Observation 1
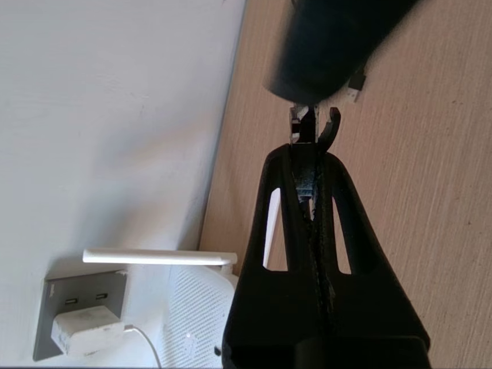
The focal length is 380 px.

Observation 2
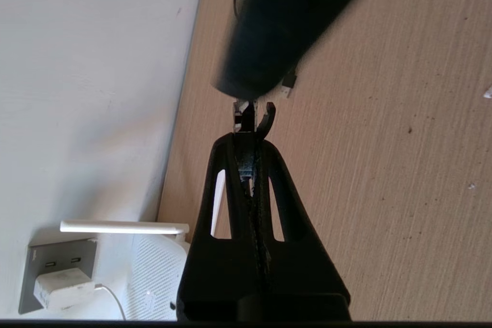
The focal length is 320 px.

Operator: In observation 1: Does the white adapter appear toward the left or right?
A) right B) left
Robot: B
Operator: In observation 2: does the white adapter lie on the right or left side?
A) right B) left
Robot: B
